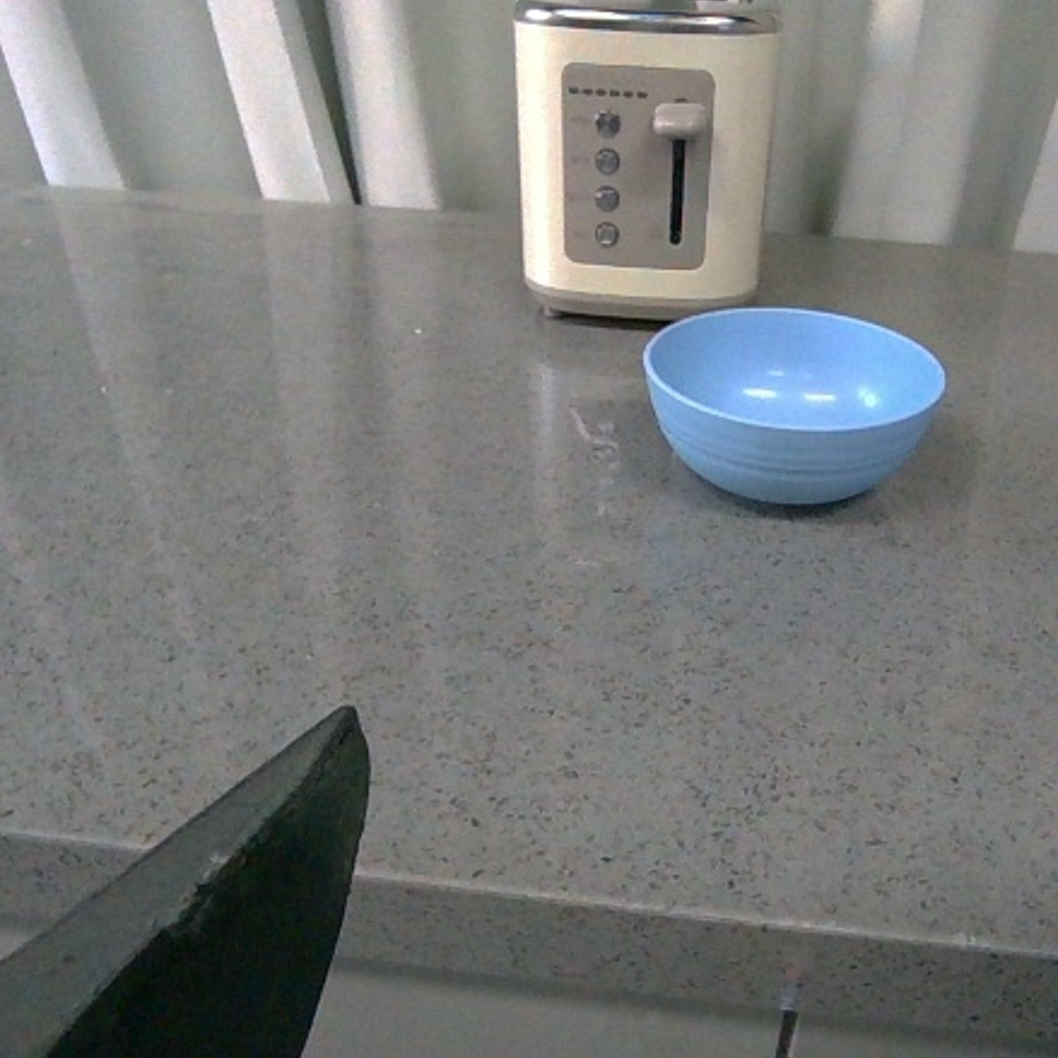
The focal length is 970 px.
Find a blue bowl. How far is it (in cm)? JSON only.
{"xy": [791, 406], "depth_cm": 49.2}
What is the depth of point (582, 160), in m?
0.542
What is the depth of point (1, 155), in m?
0.882
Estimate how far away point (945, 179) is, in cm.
78.5
